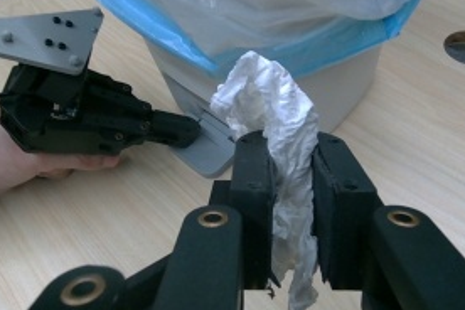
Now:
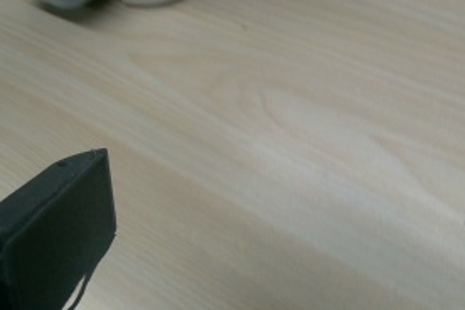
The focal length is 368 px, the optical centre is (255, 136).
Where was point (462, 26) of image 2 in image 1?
out of view
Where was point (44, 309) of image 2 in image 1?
on the gripper
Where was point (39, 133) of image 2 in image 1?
hidden
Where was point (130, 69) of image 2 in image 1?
hidden
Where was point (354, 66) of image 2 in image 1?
hidden
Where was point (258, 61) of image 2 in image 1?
hidden
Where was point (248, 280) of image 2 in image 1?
out of view
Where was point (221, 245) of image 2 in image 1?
out of view
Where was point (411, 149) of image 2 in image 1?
out of view
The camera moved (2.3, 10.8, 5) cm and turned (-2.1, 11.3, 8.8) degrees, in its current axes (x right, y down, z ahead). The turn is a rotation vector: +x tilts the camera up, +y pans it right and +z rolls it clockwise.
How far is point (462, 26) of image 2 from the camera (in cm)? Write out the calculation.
Same point in image 1: out of view, so can't triangulate
Depth by eye ≈ 24.5 cm
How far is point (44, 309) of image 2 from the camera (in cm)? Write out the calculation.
Same point in image 1: it moves with the camera, so can't triangulate
Depth by eye ≈ 6.3 cm
